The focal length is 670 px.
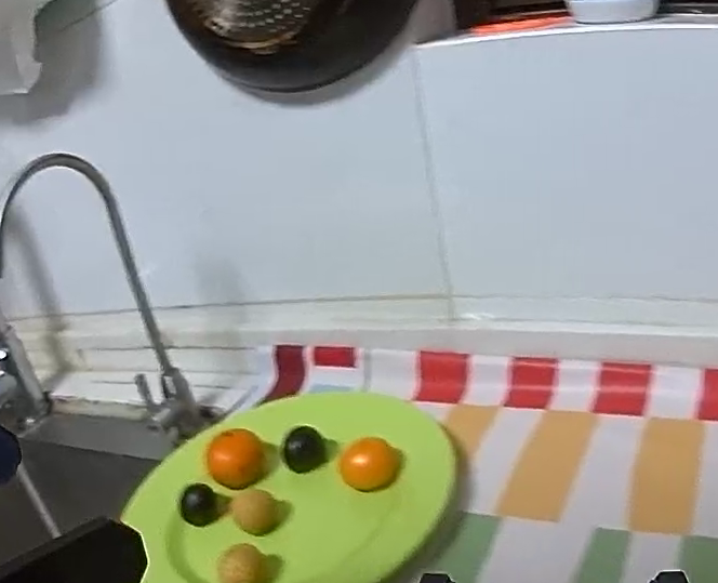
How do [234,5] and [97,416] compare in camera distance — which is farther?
[97,416]

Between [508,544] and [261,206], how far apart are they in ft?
1.115

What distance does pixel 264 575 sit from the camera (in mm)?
342

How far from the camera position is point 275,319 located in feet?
1.918

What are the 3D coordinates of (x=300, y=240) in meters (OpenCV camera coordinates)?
(-0.049, -0.042, 0.544)

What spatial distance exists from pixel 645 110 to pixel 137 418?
514 millimetres

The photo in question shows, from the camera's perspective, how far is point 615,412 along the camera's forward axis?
0.413m

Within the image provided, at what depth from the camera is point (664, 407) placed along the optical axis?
0.402m

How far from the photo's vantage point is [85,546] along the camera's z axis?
4.58 inches

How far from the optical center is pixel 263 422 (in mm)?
481

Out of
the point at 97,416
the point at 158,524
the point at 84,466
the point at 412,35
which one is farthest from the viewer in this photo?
the point at 97,416

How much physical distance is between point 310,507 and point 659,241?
0.281 m

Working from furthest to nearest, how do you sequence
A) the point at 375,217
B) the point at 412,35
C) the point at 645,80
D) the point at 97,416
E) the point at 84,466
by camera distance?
the point at 97,416 → the point at 84,466 → the point at 375,217 → the point at 412,35 → the point at 645,80

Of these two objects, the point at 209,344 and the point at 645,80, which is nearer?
the point at 645,80

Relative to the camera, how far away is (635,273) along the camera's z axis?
422mm

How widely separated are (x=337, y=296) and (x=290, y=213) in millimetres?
79

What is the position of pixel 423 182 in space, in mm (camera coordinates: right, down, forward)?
(43, -78, 471)

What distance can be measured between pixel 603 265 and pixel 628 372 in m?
0.076

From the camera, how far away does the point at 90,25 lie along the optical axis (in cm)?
55.9

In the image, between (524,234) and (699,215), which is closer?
(699,215)

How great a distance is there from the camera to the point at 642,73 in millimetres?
370

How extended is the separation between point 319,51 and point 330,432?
260mm

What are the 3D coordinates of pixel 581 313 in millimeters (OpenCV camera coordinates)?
(155, 14, 450)
